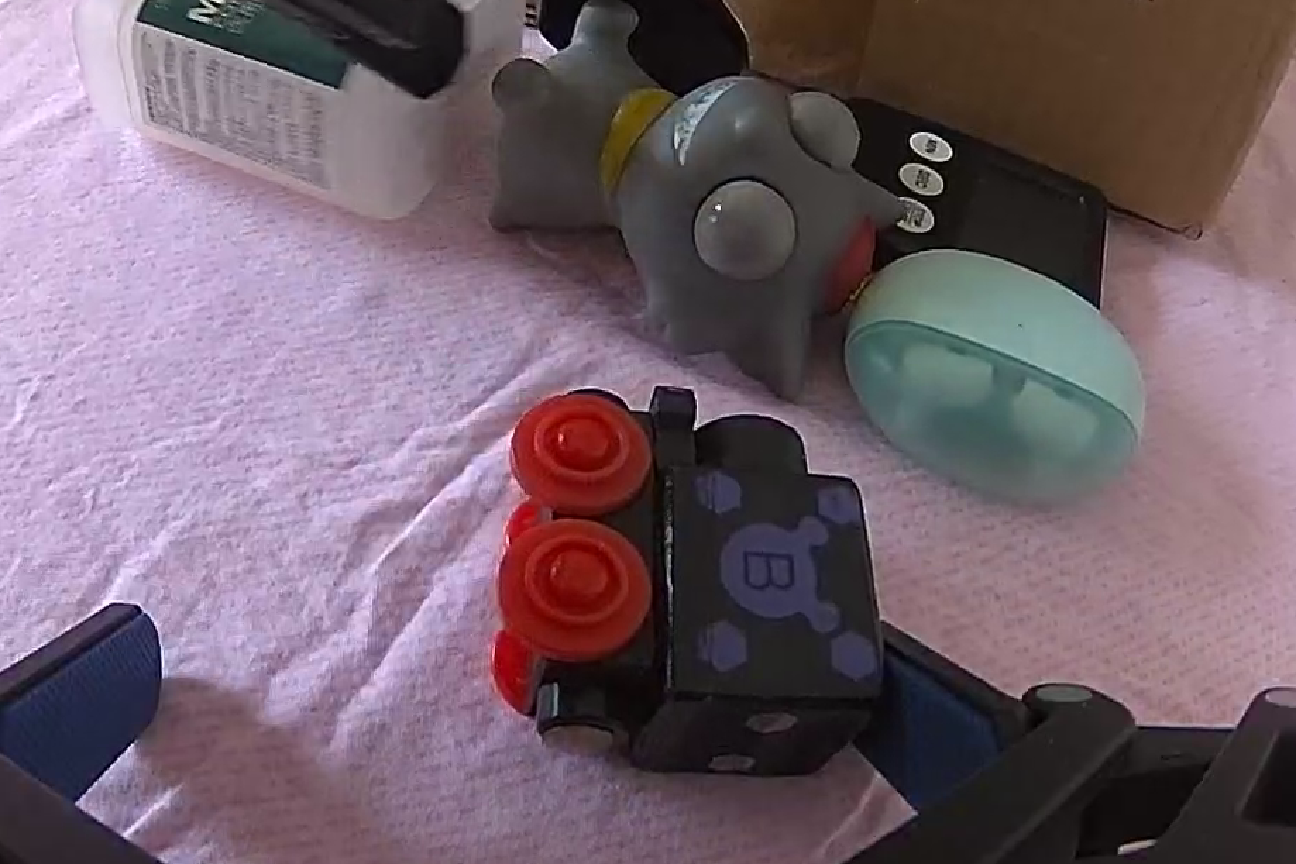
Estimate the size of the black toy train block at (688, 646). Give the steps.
Actual span ~ 4.9 cm
Opposite edges: (683, 770), (697, 427)
Apparent span = sqrt((697 - 683)**2 + (770 - 427)**2) = 343 px
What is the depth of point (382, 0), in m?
0.12
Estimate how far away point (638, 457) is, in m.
0.14
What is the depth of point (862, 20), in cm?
22.5
